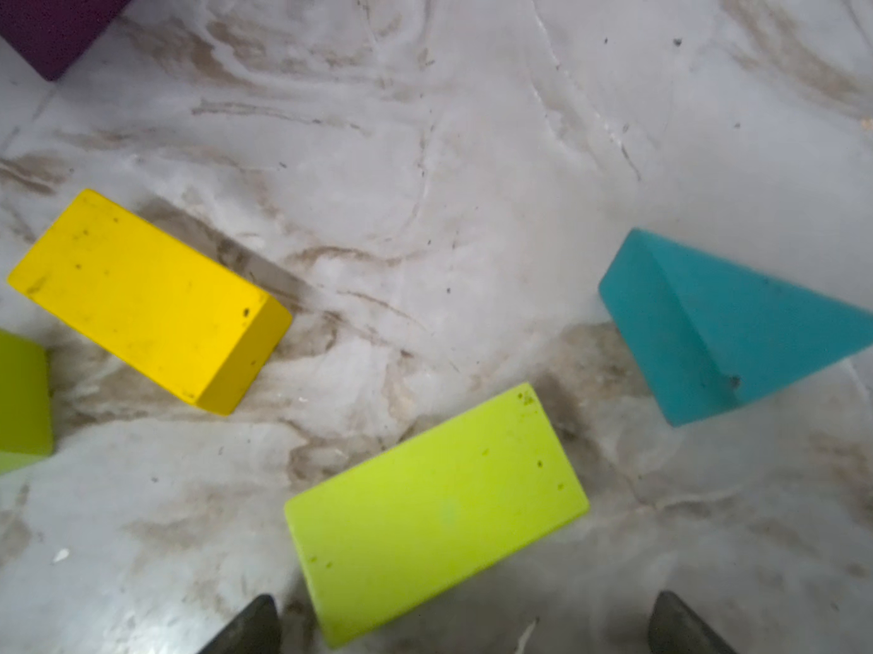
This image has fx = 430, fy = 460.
**So if I just push forward from here, do I pass within 3 cm of the teal triangle at (716, 327)? Return JSON.**
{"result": false}

**What is the depth value of the teal triangle at (716, 327)? Measure in cm. Return JSON.**
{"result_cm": 8.6}

